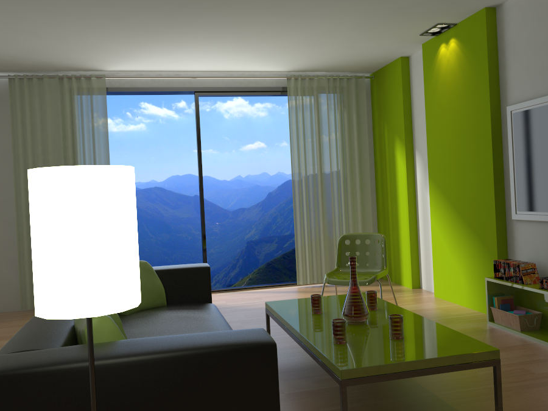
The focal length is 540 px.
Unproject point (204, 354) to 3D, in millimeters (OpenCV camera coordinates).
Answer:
(-239, 511, 1862)

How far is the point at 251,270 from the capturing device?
42.1 ft

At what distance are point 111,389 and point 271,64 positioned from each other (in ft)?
16.1

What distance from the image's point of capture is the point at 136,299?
1520mm

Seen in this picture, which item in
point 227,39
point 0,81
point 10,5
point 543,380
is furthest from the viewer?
point 0,81

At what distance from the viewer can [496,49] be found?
4.53 m

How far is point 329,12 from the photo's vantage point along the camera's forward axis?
446 cm

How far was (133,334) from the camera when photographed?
10.4ft

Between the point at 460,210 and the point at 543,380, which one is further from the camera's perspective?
the point at 460,210

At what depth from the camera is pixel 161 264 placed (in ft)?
40.8

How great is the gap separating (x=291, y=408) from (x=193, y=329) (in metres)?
0.75

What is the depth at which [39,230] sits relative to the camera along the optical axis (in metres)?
1.43

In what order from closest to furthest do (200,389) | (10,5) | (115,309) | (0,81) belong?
1. (115,309)
2. (200,389)
3. (10,5)
4. (0,81)

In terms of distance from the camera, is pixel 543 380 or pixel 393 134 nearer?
pixel 543 380

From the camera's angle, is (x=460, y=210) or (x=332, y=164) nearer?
(x=460, y=210)

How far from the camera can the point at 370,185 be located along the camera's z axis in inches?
274

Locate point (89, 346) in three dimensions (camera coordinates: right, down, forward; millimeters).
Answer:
(-519, 398, 1536)

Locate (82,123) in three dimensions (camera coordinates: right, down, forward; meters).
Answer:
(-2.15, -0.92, 6.07)

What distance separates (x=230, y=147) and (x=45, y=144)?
6.95 metres

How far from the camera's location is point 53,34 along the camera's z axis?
15.4ft

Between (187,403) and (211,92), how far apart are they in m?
5.13

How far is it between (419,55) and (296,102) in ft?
5.14

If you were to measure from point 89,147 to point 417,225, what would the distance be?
381 cm
